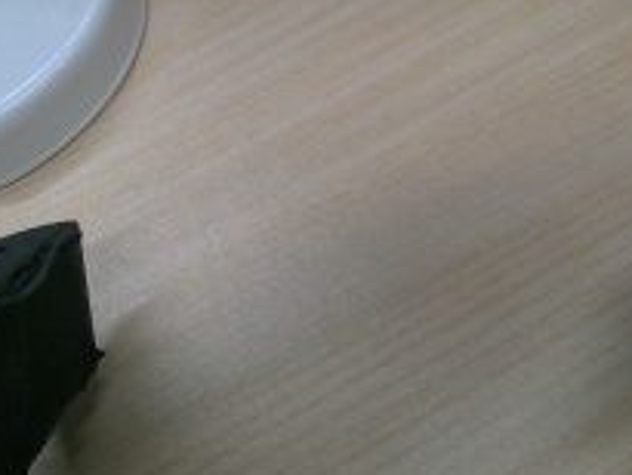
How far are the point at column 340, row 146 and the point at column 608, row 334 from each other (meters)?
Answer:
0.053 m
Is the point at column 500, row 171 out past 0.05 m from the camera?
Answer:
Yes
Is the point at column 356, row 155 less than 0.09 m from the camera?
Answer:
No
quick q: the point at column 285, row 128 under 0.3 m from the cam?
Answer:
Yes
